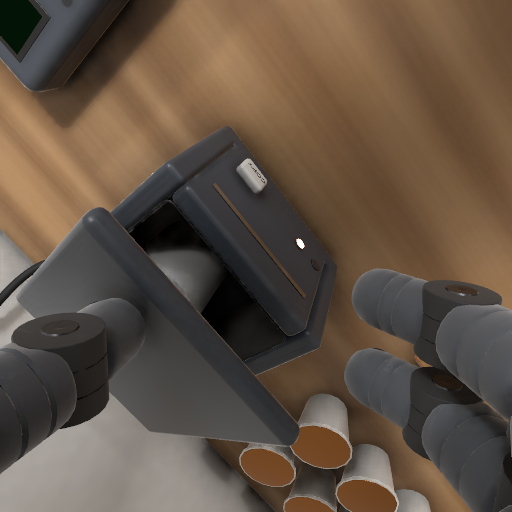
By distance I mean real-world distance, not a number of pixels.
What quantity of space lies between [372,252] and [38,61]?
218mm

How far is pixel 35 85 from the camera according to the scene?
24.0cm

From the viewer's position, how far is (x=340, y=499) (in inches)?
12.81

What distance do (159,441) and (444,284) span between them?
31.3 centimetres

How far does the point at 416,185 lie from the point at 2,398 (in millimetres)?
214

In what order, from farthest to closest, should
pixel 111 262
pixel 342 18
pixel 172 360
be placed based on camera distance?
pixel 342 18
pixel 172 360
pixel 111 262

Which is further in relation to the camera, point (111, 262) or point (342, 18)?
point (342, 18)

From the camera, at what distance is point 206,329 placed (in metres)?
0.145

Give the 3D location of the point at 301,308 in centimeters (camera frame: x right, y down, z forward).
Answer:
(2.2, 2.5, 20.1)

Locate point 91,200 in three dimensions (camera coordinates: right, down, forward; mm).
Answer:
(-117, -39, 302)

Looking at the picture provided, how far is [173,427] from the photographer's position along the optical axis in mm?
215

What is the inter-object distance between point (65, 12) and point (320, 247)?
0.183m

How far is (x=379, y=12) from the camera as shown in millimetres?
202

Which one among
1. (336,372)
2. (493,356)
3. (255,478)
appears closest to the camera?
(493,356)

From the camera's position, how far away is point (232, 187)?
0.676ft

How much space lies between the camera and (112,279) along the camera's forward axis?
144 millimetres

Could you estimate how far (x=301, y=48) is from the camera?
0.218 metres

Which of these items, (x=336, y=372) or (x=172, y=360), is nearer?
(x=172, y=360)

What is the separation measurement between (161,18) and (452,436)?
0.775 feet

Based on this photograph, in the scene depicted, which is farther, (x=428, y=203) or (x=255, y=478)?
(x=255, y=478)

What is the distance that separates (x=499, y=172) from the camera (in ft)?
0.722

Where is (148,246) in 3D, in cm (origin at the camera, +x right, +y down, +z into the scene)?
(-6.0, -0.5, 23.8)

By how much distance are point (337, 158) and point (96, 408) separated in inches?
7.07
